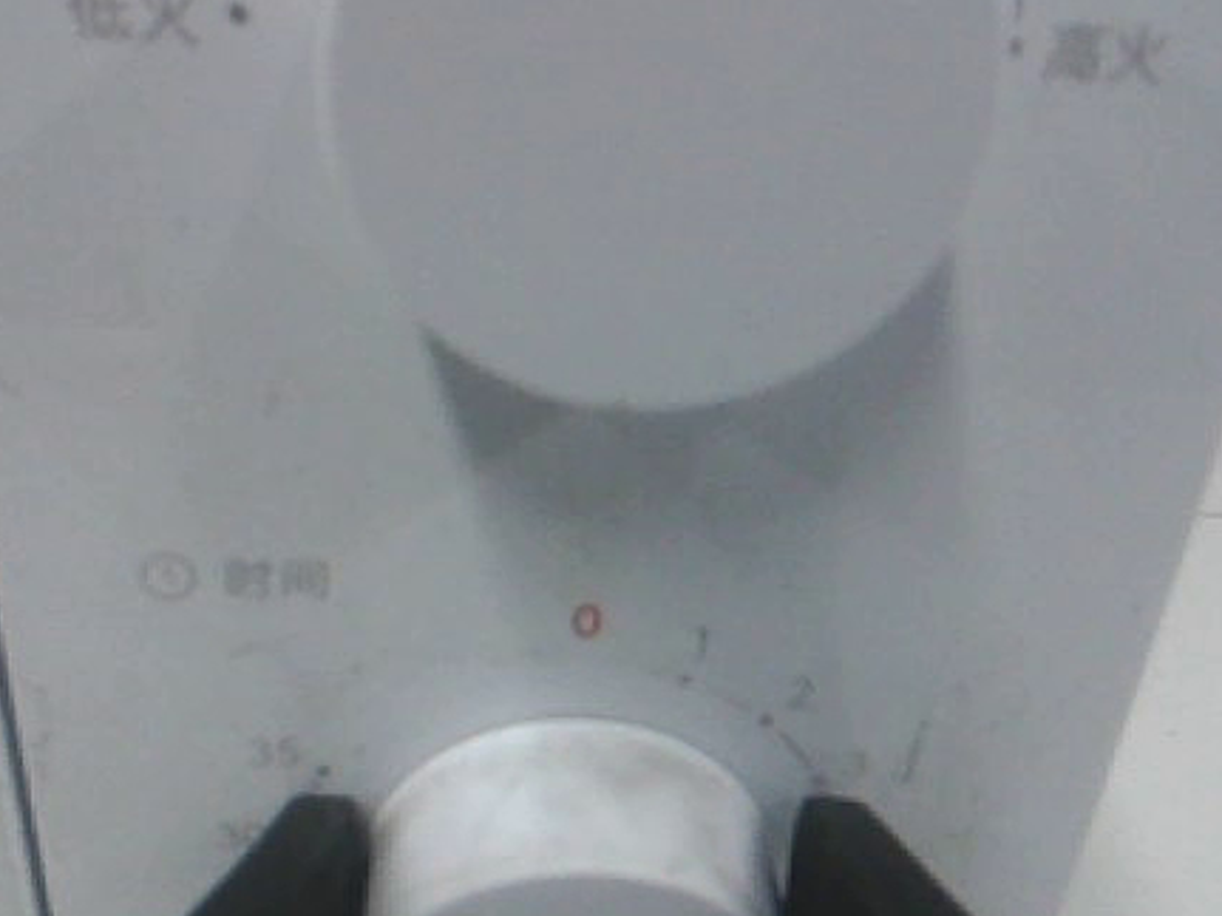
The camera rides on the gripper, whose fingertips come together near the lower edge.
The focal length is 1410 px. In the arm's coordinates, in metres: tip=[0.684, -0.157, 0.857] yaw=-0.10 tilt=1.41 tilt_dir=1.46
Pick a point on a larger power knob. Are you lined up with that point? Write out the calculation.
Larger power knob: pixel (656, 120)
Spot straight below the gripper: (574, 899)
Gap right in the picture ≈ -0.002 m
Gap up in the picture ≈ -0.014 m, after correcting for the viewing angle (in raw pixels, the point is above the landing spot)
Picture right, in the arm's axes = (cos(yaw), sin(yaw)) = (cos(-0.10), sin(-0.10)) = (0.995, -0.100)
Picture up, in the arm's axes = (-sin(yaw), cos(yaw)) = (0.100, 0.995)
Move = gap right × picture right + gap up × picture up = -0.002 × (0.995, -0.100) + (-0.014) × (0.100, 0.995) = (-0.003, -0.014) m
Goal = tip + move = (0.684, -0.157) + (-0.003, -0.014) = (0.681, -0.171) m
Distance to move = √((-0.003)² + (-0.014)²) = 0.014 m
Lined up (within 0.02 m)? 0.014 < 0.02, so yes
